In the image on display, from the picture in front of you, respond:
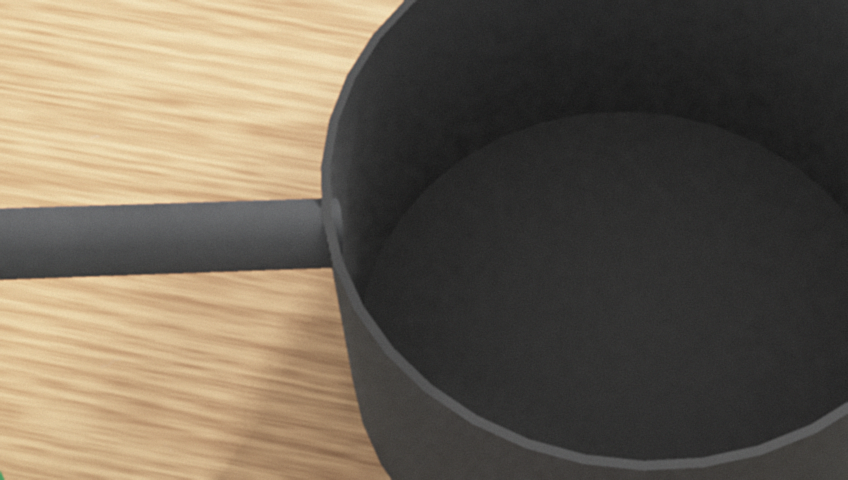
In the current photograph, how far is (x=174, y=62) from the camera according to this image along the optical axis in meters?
0.916

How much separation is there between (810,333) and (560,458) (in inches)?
6.81

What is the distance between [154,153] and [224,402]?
0.107m

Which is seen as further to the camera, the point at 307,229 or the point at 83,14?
the point at 83,14

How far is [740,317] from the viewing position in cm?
85.0

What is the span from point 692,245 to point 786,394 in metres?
0.066

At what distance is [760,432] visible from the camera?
2.716 ft

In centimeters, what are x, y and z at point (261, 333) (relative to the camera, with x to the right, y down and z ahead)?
(-5.7, 3.3, 85.8)

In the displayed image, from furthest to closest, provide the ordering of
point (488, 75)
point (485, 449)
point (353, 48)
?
point (353, 48) → point (488, 75) → point (485, 449)

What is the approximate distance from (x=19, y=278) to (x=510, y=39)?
7.93 inches

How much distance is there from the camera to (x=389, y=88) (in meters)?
0.805

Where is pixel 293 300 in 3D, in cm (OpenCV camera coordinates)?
(-4.6, 2.2, 86.4)

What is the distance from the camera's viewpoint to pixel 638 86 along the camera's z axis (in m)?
0.879

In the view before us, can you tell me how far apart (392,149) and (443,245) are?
50 millimetres

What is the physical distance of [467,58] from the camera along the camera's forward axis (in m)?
0.835

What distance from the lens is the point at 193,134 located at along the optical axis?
0.900 m

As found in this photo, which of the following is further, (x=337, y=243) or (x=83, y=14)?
(x=83, y=14)

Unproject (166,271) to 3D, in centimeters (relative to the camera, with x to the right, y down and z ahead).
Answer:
(-7.9, 1.0, 74.3)

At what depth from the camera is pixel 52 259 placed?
2.397 ft

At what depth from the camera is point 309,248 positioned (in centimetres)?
74.6

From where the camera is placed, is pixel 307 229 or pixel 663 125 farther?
pixel 663 125

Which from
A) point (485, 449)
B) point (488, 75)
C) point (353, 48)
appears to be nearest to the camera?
point (485, 449)

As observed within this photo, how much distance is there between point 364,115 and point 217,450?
0.131 meters
